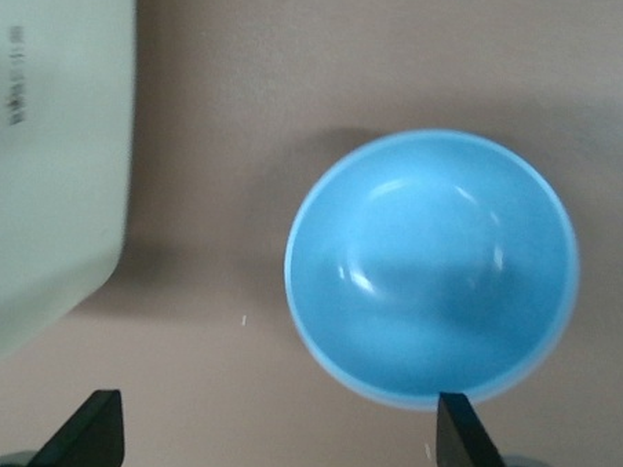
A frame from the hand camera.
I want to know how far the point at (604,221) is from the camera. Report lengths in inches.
11.3
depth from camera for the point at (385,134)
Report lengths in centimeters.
28.7
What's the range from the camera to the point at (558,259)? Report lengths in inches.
10.1
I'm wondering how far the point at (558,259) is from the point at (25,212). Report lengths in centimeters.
23.2
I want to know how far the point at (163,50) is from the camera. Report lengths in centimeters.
28.4
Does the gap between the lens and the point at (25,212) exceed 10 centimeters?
yes
